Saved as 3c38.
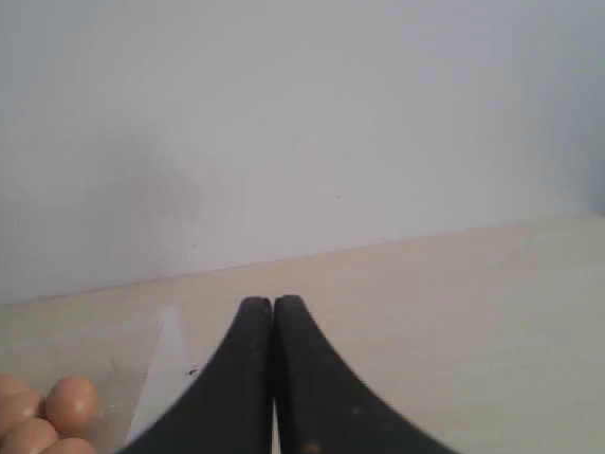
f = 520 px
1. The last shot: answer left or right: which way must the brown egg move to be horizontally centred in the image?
Right.
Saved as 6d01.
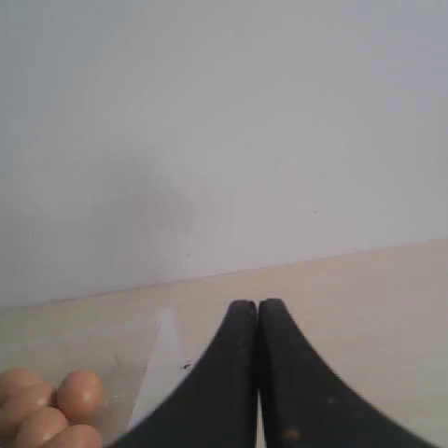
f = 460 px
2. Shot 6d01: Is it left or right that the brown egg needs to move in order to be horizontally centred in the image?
Right.
